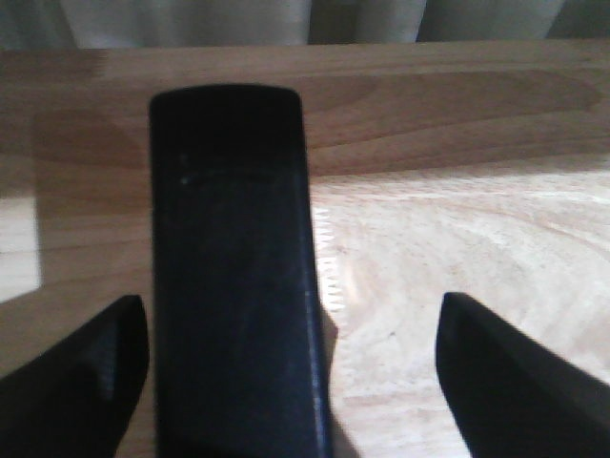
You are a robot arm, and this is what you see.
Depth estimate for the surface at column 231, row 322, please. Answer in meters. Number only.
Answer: 0.09
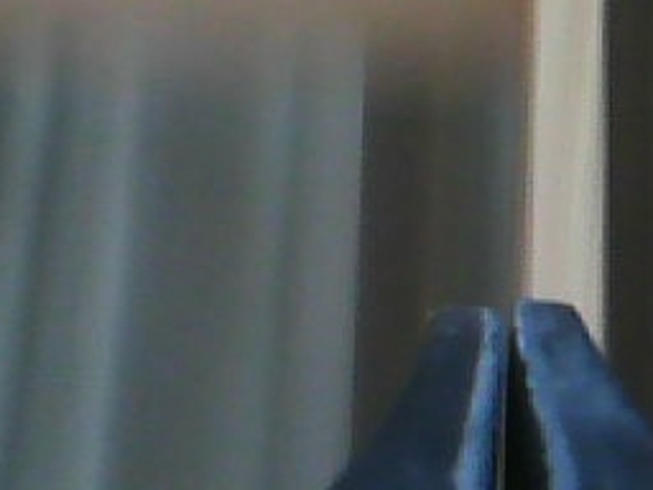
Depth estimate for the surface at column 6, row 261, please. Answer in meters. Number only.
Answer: 0.75
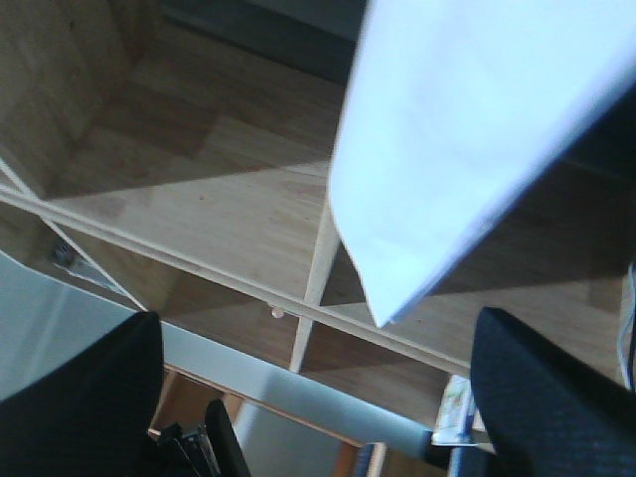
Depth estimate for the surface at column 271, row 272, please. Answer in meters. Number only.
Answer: 0.55
